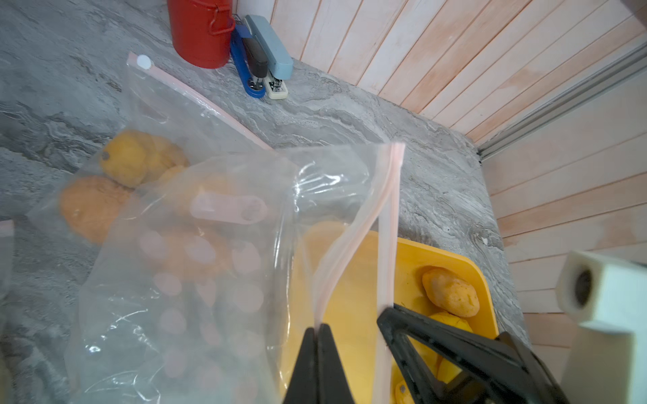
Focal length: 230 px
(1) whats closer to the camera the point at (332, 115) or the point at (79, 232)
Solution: The point at (79, 232).
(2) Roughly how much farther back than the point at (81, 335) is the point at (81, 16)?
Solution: 11 cm.
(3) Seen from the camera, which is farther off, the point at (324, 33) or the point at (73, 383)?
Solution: The point at (324, 33).
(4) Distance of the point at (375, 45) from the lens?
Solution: 47 cm.
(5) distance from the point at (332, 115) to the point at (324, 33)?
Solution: 15 cm.
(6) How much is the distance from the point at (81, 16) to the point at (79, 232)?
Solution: 33 cm.
